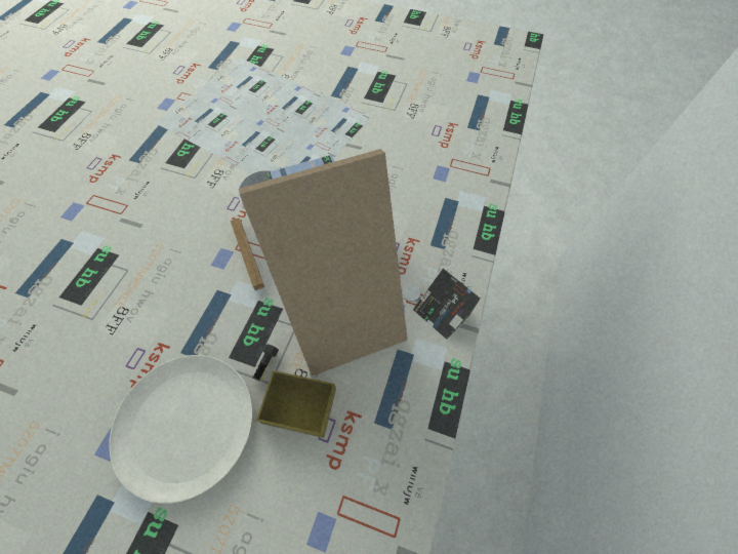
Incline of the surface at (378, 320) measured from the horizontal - 67 degrees
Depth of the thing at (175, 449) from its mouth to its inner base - 1 centimetre
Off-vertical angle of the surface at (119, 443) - 60 degrees
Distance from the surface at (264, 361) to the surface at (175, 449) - 13 centimetres
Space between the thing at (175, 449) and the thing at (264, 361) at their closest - 1 centimetre
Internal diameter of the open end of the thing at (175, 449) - 15 centimetres
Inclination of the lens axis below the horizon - 62 degrees
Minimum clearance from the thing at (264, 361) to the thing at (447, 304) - 17 centimetres
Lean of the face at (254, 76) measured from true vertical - 90 degrees
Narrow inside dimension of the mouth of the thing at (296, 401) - 5 centimetres
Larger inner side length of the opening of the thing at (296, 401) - 7 centimetres
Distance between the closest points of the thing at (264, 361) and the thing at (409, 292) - 17 centimetres
